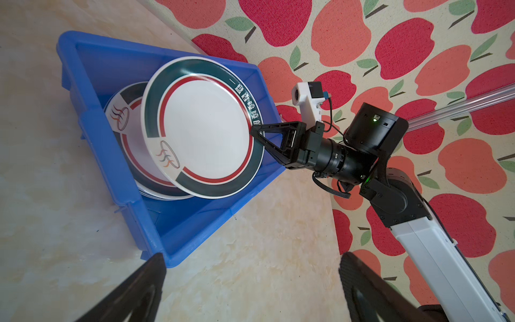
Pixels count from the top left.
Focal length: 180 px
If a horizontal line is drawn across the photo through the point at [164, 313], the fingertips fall above it.
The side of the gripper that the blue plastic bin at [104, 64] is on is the left.
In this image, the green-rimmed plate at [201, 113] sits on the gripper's left.
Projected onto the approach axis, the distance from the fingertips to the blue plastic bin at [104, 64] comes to 18cm.
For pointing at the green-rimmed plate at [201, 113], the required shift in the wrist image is up.
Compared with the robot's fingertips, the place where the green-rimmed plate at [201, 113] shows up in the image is higher.
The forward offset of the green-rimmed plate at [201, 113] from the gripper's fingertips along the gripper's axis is 19cm.
